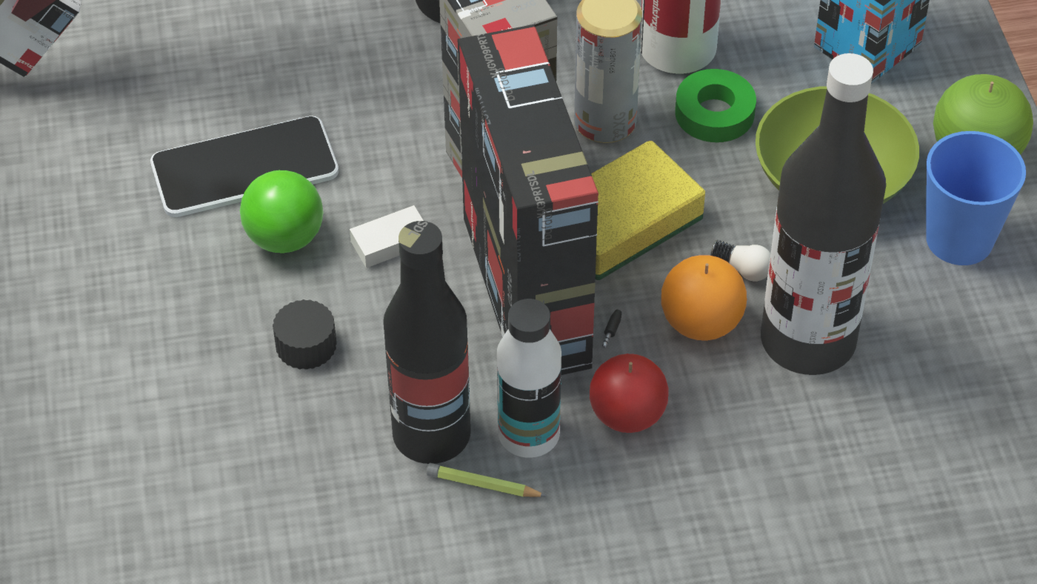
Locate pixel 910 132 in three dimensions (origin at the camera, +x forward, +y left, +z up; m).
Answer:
(1.875, -0.323, 0.131)

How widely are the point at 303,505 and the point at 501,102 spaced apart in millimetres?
334

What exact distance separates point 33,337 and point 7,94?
270 millimetres

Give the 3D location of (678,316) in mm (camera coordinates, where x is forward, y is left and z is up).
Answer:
(1759, -124, -19)

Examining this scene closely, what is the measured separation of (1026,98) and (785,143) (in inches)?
7.87

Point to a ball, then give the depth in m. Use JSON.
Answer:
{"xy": [281, 211], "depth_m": 1.801}

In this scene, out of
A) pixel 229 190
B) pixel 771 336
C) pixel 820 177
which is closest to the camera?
pixel 820 177

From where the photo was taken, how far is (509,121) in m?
1.654

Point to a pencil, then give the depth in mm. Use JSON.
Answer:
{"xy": [481, 481], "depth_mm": 1700}

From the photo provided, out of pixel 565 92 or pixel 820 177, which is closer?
pixel 820 177

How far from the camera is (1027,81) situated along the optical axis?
10.379 feet

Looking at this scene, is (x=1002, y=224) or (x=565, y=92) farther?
(x=565, y=92)

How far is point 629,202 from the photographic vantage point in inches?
72.31

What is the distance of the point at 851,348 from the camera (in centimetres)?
176.9

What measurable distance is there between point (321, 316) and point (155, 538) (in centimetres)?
22.0

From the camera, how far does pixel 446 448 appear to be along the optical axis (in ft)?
5.608

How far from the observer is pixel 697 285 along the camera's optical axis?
68.92 inches

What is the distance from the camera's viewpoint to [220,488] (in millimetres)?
1708

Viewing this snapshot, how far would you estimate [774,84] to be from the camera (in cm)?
196.5
